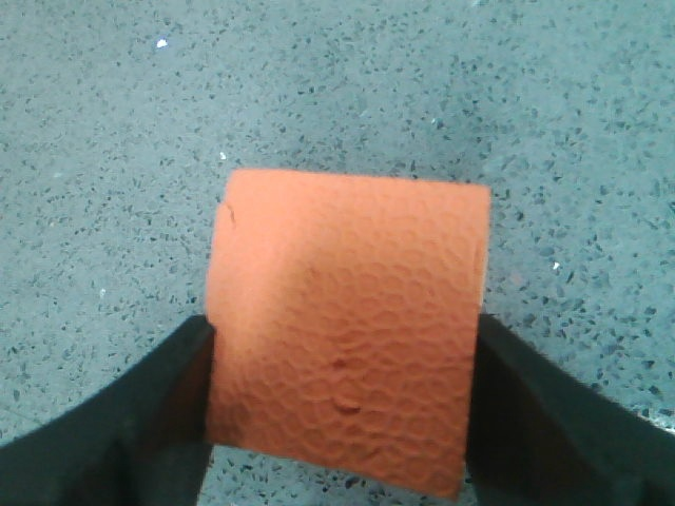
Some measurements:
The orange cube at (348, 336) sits 10 centimeters from the camera.
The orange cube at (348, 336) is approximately 5 centimeters in width.
